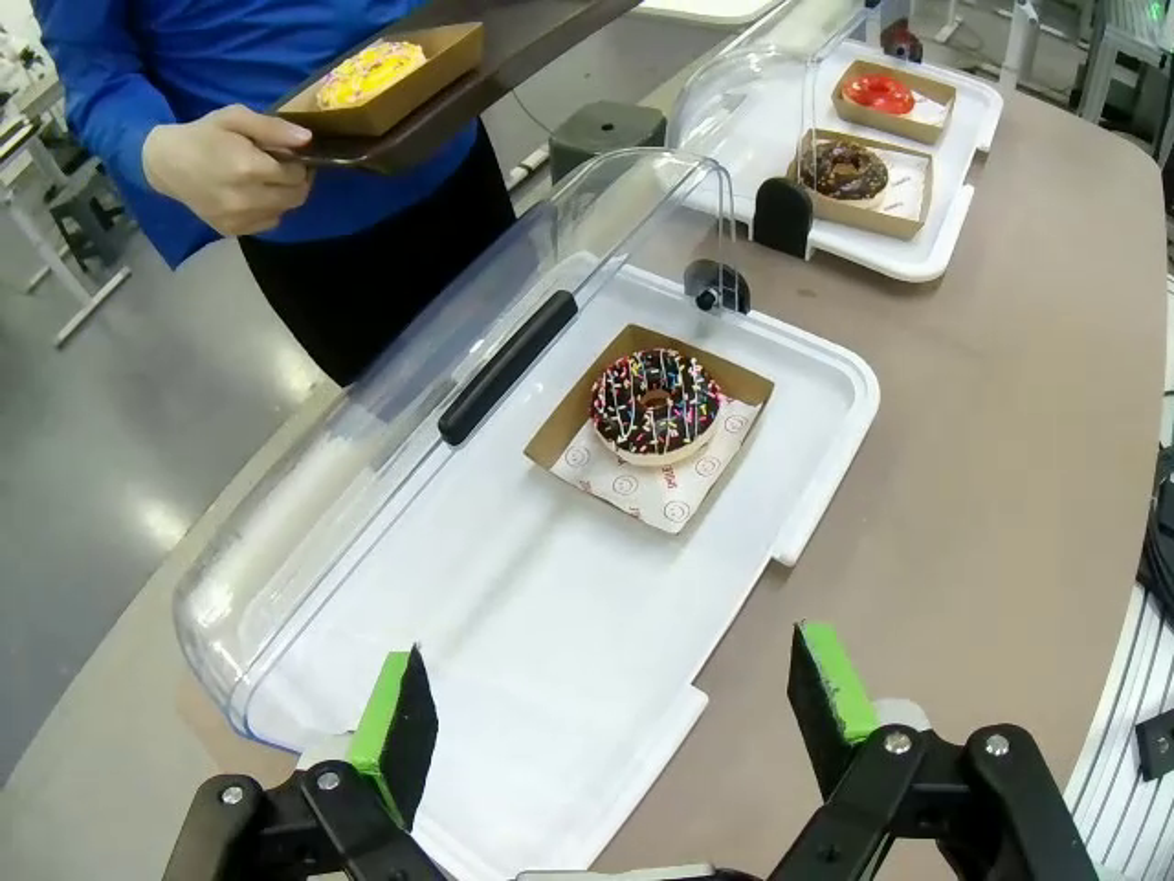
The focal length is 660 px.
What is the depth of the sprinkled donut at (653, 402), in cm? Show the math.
Physical size ≈ 9.2 cm
Opposite edges: (591, 407), (719, 407)
Size in the image = 719 − 591 = 128 px
Depth = focal length × physical size ÷ size in the image = 660 × 9.2 ÷ 128 = 47.4 cm
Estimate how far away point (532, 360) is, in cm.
30.6
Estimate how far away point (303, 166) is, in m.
0.387
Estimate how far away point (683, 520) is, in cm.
44.7
